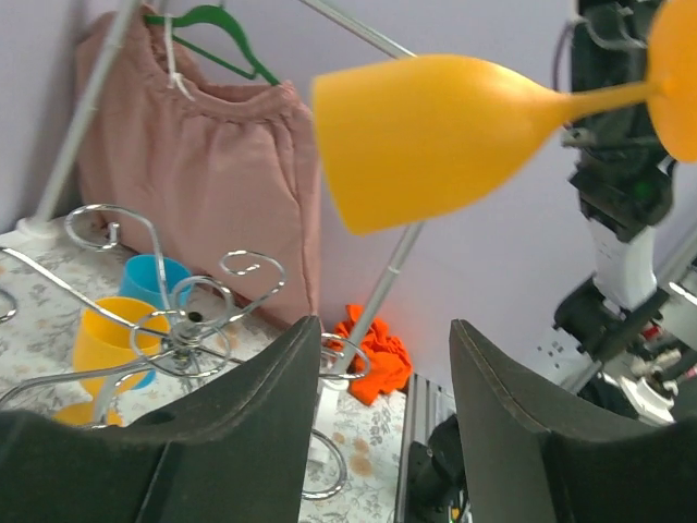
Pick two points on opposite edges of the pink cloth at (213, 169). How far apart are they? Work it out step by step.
True size ≈ 38.5 cm
Opposite edges: (95, 116), (319, 218)
Apparent size = √((319 − 95)² + (218 − 116)²) = 246 px
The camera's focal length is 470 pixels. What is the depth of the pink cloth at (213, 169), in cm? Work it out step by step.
Distance from the camera = focal length × true size / apparent size = 470 × 38.5 / 246 = 73.6 cm
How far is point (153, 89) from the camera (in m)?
0.680
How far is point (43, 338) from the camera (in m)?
0.621
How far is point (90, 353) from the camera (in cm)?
46.4
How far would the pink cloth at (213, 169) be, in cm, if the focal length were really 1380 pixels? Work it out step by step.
Distance from the camera = focal length × true size / apparent size = 1380 × 38.5 / 246 = 216.0 cm
